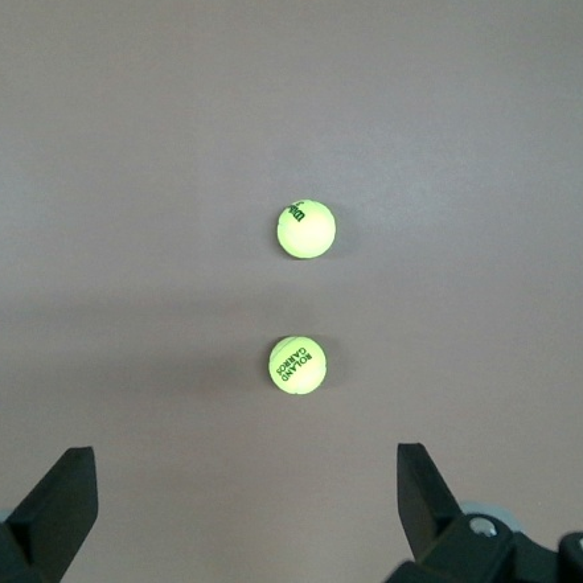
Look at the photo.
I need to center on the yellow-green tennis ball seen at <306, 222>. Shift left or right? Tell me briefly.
Looks like right.

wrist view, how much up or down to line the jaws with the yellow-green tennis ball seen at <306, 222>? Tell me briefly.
6.2cm up in the tool frame.

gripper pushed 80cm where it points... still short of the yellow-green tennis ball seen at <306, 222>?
No

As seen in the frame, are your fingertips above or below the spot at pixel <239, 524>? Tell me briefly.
In the frame, the fingertips are above the spot at pixel <239, 524>.

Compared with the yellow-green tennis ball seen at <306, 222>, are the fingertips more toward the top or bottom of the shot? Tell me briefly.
The fingertips are nearer the bottom of the shot than the yellow-green tennis ball seen at <306, 222>.

